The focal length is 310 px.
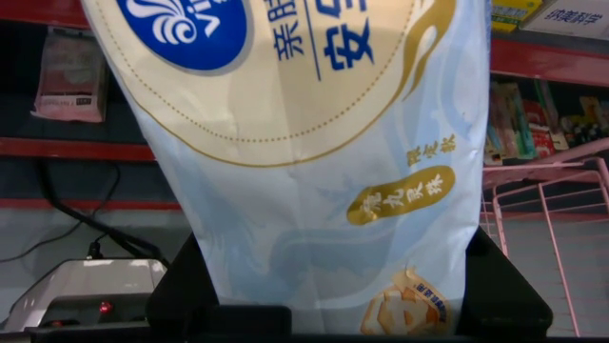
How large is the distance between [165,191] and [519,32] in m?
1.005

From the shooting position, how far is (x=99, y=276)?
2.925 feet

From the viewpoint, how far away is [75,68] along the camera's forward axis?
2.153 ft

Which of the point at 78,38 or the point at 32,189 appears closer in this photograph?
the point at 78,38

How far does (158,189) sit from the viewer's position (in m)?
1.036

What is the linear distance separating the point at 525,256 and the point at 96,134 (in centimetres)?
161.6

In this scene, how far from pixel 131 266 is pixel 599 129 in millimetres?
1419

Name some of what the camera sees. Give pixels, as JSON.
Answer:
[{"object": "pink wire cart", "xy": [561, 219]}]

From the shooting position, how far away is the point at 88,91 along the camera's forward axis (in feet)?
2.118

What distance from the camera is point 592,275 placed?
4.507 feet

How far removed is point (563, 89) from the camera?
914 mm

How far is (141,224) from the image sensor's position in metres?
1.075

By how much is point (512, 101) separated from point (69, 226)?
1.403 m

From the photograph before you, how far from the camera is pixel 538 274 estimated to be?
1329 mm

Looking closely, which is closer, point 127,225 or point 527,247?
point 127,225

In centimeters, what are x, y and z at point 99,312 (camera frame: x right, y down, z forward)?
(-51.9, 35.2, 79.0)

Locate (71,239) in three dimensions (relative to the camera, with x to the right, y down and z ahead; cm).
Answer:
(-76.0, 21.6, 101.7)

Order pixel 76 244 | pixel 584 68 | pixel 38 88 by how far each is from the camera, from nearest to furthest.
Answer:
1. pixel 584 68
2. pixel 38 88
3. pixel 76 244
